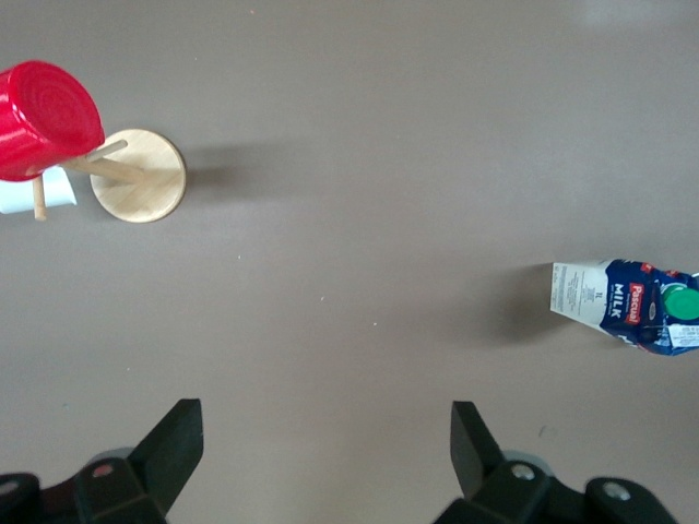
Q: Lining up with the round green cap — what's the left/right and up/down move for the gripper?
A. 338 mm to the right; 7 mm up B. 338 mm to the left; 7 mm up
A: A
Q: Forward gap along the tool axis between gripper tips and the round green cap?
A. 581 mm B. 387 mm C. 257 mm D. 171 mm
A: C
